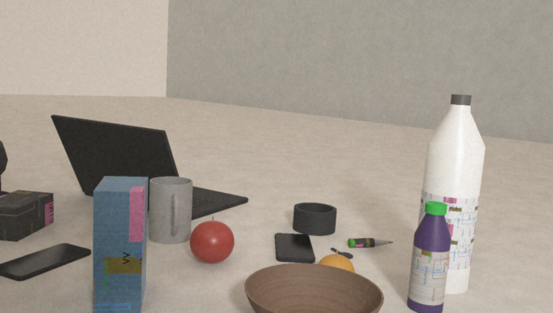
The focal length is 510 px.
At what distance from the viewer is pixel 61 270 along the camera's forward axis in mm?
793

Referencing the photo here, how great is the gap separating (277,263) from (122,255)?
311mm

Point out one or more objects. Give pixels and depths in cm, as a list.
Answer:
- box [25,214]: 92.5 cm
- mug [170,210]: 93.5 cm
- bottle [430,261]: 70.7 cm

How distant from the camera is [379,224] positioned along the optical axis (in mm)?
1164

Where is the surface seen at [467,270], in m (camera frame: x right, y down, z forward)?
(0.305, 0.181, 0.805)

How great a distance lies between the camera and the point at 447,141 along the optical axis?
0.772m

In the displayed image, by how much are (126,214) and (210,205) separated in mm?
554

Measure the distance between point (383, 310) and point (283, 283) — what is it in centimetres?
14.8

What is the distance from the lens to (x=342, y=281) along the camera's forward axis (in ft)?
2.370

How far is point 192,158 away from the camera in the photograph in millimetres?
1889

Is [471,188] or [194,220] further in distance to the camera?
[194,220]

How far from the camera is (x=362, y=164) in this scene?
6.550ft

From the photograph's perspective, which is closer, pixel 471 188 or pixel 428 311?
pixel 428 311

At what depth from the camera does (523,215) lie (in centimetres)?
133.5

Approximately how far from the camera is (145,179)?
715 mm

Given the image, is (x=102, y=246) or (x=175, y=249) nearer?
(x=102, y=246)

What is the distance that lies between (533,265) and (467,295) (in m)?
0.238

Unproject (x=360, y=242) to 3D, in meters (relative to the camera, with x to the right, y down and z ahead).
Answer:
(0.163, 0.167, 0.983)
